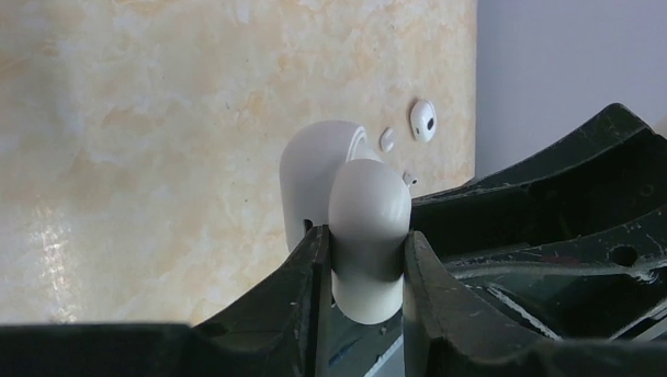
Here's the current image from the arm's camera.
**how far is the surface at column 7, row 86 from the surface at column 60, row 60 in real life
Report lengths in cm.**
3.0

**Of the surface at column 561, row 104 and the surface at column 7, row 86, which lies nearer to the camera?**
surface at column 7, row 86

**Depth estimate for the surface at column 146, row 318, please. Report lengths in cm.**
31.8

